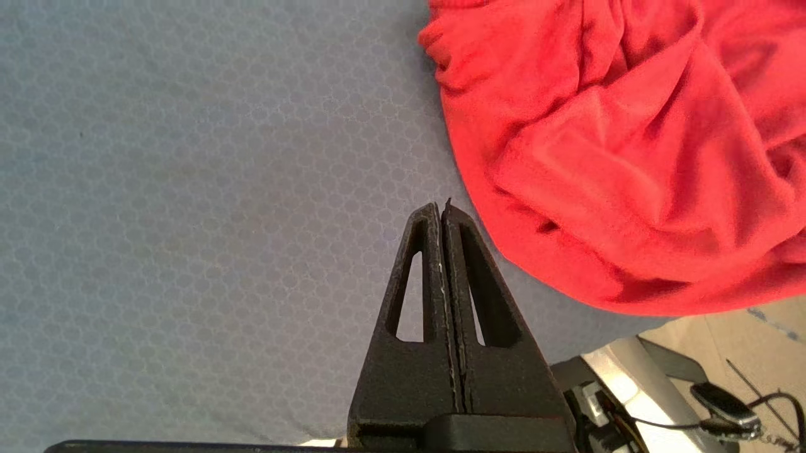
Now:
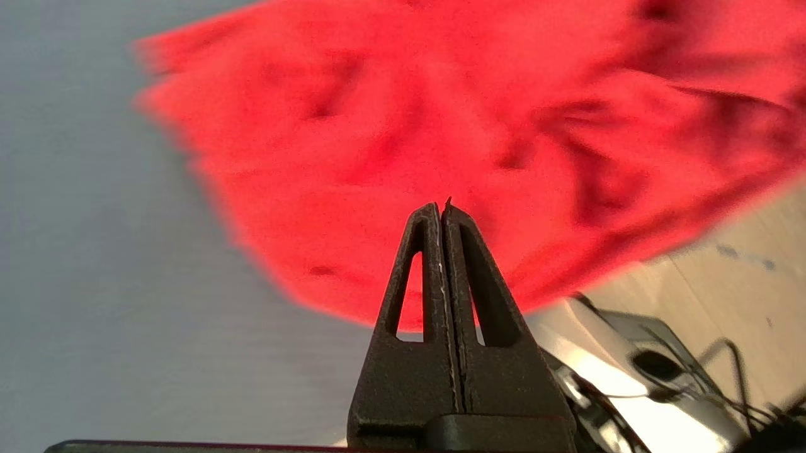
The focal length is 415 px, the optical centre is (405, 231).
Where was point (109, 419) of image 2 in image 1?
[275, 331]
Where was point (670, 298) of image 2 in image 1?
[692, 346]
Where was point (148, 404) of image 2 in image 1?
[314, 325]
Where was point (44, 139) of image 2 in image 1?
[271, 43]
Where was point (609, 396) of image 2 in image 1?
[638, 420]
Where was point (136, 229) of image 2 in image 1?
[337, 152]
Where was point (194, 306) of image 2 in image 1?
[377, 240]
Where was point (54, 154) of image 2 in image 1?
[277, 60]
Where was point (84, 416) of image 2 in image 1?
[253, 322]
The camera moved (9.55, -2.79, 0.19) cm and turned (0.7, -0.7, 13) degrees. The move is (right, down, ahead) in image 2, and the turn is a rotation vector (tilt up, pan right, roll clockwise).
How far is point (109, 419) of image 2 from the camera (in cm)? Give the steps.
Match in image 1: (275, 331)
Lens distortion: small
Without the rotation = (275, 331) rotated by (-0.7, 0.7, -13) degrees = (306, 362)
Shift in x = 306 − 109 = 197 px
Pixels from centre = 306 − 405 = -99 px
Depth = (focal length × move right − pixels from centre × move ahead) ÷ shift = (415 × 9.55 − (-99) × 0.19) ÷ 197 = (3963.25 − (-18.81)) ÷ 197 = 3982.06 ÷ 197 = 20.2 cm
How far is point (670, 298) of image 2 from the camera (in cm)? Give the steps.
Match in image 1: (692, 346)
Lens distortion: small
Without the rotation = (692, 346) rotated by (-0.7, 0.7, -13) degrees = (720, 284)
Shift in x = 720 − 670 = 50 px
Pixels from centre = 720 − 405 = 315 px
Depth = (focal length × move right − pixels from centre × move ahead) ÷ shift = (415 × 9.55 − 315 × 0.19) ÷ 50 = (3963.25 − 59.85) ÷ 50 = 3903.4 ÷ 50 = 78.1 cm
